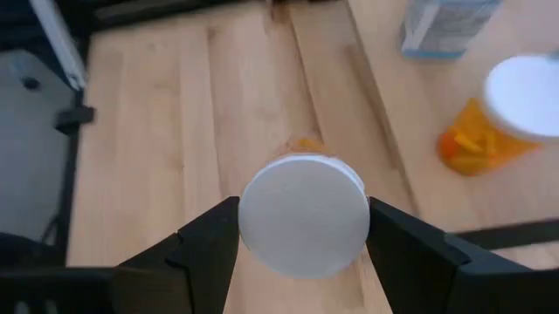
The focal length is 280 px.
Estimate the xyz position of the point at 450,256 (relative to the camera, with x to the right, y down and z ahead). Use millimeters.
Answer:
(38, 21, 62)

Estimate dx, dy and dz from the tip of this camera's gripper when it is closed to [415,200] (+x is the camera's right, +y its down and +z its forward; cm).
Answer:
(8.0, 0.9, 7.7)

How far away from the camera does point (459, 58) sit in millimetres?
223

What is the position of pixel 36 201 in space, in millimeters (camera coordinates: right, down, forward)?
(-314, 55, 367)

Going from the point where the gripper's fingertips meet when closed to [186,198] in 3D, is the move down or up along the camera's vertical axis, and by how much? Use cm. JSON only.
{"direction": "down", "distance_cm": 3.1}

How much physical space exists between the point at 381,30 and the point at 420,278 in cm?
22.7

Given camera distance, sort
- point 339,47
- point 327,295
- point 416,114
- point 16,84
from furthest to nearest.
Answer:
point 16,84
point 339,47
point 327,295
point 416,114

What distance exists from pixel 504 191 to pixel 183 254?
0.205 m

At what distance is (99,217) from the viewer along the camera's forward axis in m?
0.359

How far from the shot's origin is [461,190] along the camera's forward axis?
184 millimetres

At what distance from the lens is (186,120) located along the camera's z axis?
1.311 feet

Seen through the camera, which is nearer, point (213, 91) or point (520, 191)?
point (520, 191)

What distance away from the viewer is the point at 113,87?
1.432 ft

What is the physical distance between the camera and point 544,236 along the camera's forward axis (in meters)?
0.141

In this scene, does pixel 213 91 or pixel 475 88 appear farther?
pixel 213 91

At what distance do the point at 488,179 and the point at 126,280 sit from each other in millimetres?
217

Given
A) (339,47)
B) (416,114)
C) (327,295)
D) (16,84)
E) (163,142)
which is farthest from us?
(16,84)

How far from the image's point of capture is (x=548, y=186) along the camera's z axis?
0.592 ft

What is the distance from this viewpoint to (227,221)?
8.4 cm

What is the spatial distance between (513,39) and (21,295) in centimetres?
31.2

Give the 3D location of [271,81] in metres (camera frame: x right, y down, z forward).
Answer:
(-0.009, -0.112, 0.411)

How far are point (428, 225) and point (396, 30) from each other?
0.696 ft

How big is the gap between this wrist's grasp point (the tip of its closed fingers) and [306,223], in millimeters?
15

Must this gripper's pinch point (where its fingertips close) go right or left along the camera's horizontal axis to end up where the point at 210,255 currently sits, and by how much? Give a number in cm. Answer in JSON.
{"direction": "left", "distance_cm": 2.7}

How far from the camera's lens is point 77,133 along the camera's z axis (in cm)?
41.1

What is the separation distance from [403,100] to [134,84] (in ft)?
1.279

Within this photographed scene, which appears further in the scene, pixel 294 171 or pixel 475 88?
pixel 475 88
